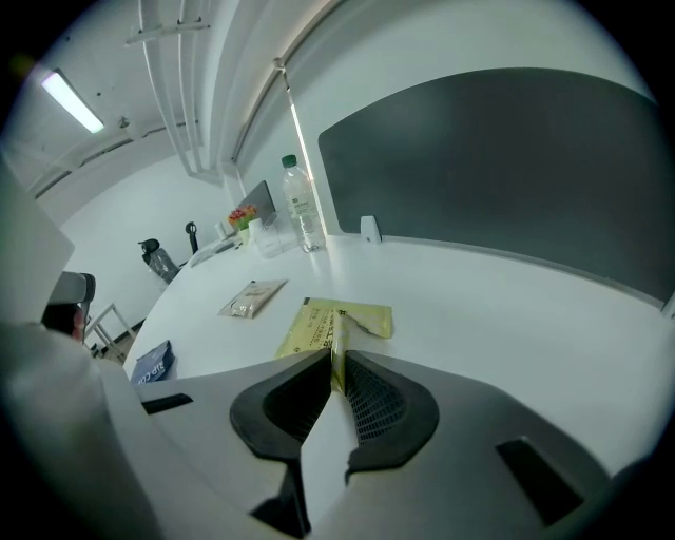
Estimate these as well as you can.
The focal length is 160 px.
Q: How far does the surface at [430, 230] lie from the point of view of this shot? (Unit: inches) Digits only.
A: 9.3
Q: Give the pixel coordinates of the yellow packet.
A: [357, 316]
